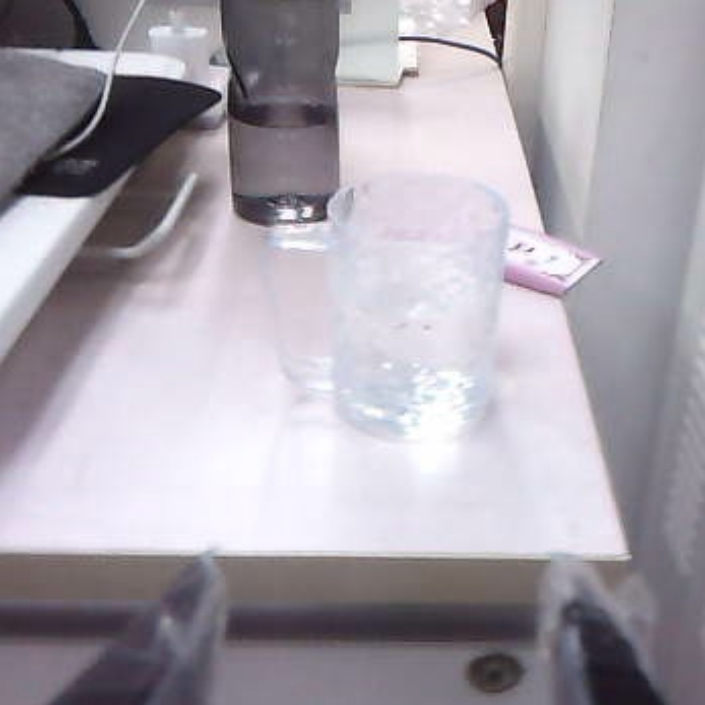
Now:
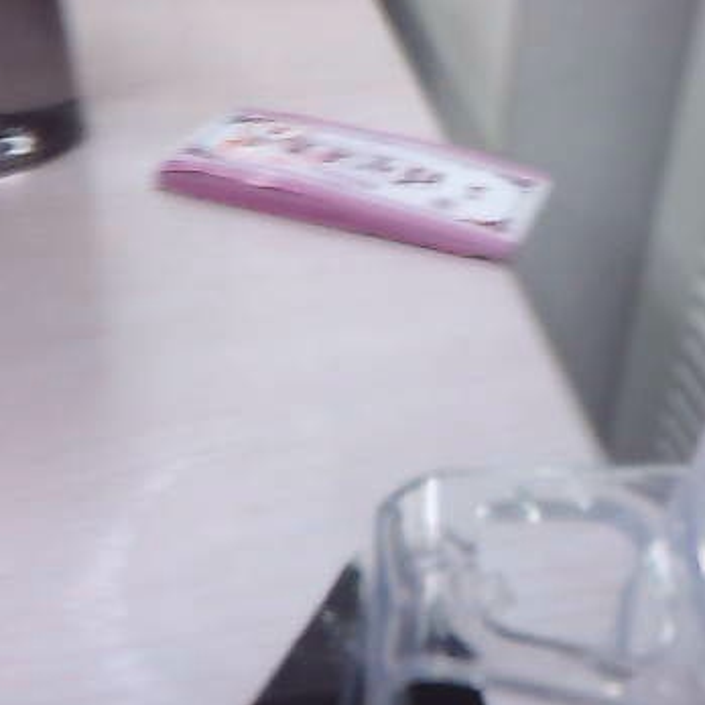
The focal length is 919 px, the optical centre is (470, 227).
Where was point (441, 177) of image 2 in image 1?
[535, 249]
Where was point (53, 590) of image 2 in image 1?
[319, 391]
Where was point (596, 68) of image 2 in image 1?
[644, 196]
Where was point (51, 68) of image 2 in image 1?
[329, 172]
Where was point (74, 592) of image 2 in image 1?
[328, 393]
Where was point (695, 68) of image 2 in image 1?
[703, 200]
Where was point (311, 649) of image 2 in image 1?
on the gripper
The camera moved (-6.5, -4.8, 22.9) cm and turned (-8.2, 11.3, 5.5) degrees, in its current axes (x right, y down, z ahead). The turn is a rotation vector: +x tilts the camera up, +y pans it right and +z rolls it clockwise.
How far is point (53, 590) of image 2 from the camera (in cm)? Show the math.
Same point in image 1: (319, 391)
Lens distortion: small
Corrected for the turn = (319, 391) rotated by (8.2, -11.3, -5.5) degrees = (139, 286)
Shift in y = 286 - 590 = -304 px
Pixels from centre = 286 - 227 = 59 px
Depth = (focal length * move down - pixels from centre * move ahead) / shift = (919 * (-4.8) - 59 * 22.9) / (-304) = (-4411.2 - 1351.1) / (-304) = -5762.3 / (-304) = 19.0 cm
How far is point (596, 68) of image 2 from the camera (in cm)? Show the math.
Same point in image 1: (644, 196)
Lens distortion: small
Corrected for the turn = (644, 196) rotated by (8.2, -11.3, -5.5) degrees = (452, 56)
Shift in x = 452 - 596 = -144 px
Pixels from centre = 452 - 470 = -18 px
Depth = (focal length * move right - pixels from centre * move ahead) / shift = (919 * (-6.5) - (-18) * 22.9) / (-144) = (-5973.5 - (-412.2)) / (-144) = -5561.3 / (-144) = 38.6 cm
